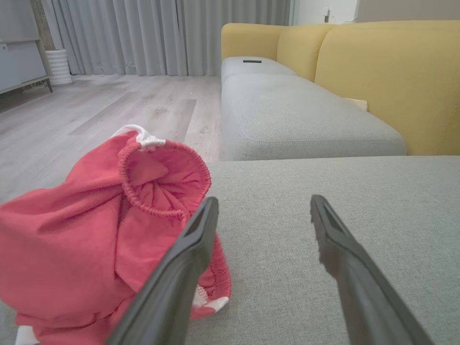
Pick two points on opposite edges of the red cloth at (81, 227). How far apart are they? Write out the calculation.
Actual span: about 16.0 cm
Edges: (16, 321), (142, 141)
Span in the image = sqrt((142 - 16)^2 + (321 - 141)^2) = 220 px
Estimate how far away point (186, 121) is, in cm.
172.3
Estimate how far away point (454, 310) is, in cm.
21.6
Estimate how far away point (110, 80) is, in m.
2.912
